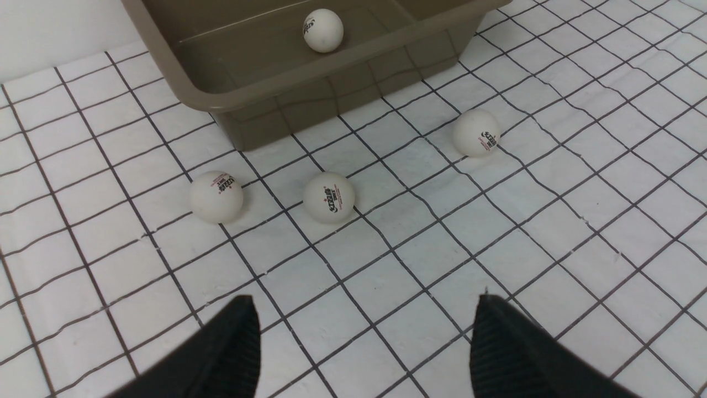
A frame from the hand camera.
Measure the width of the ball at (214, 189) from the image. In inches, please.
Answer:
It's about 1.5 in across.
